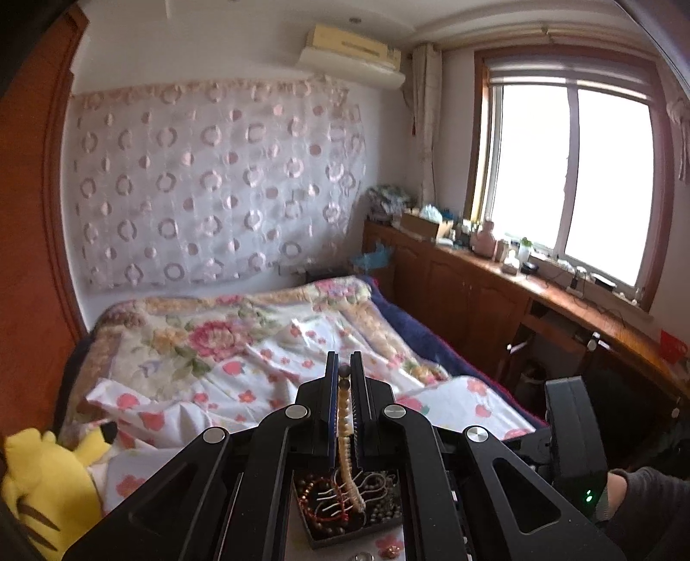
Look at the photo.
Measured from the camera, the spot at 428,154 is 1.85 metres away.
Relative to the camera, the wooden cabinet at pixel 474,294 sits at a depth of 1.42 metres.
From where the picture was taken, the spot at 340,228 is about 2.15 metres away.
The estimated depth of the spot at 277,289 from the camera is 2.14 metres.
The spot at 570,291 sits 1.12 metres from the camera.
Looking through the camera, the spot at 381,153 is about 2.04 metres away.
